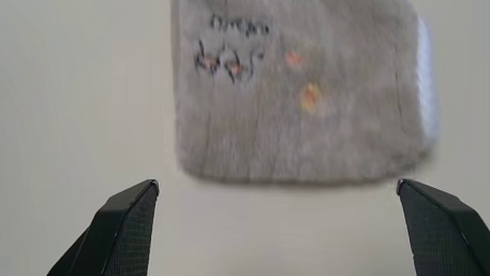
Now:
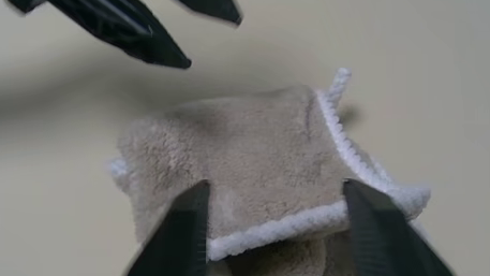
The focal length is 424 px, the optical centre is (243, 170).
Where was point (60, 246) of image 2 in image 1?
[116, 41]
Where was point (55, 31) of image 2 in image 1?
out of view
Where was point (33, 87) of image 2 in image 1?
out of view
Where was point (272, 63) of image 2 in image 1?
out of view
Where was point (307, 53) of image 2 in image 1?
out of view
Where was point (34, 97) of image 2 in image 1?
out of view
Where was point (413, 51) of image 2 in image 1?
out of view
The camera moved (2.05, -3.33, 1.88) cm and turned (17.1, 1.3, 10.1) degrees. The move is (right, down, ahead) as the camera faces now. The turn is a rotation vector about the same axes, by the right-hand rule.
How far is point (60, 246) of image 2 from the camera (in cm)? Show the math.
Match in image 1: (116, 41)
Lens distortion: small
Without the rotation = (116, 41) rotated by (-17.1, -1.3, -10.1) degrees = (101, 194)
Disparity in y = 194 − 246 = -52 px
Pixels from centre = 194 − 170 = 24 px
Depth = (focal length × move down − pixels from centre × move ahead) ÷ disparity = (424 × (-3.33) − 24 × 1.88) ÷ (-52) = (-1411.92 − 45.12) ÷ (-52) = -1457.04 ÷ (-52) = 28.0 cm
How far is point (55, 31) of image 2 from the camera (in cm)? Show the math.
Match in image 1: out of view, so can't triangulate
Depth by eye ≈ 36.3 cm
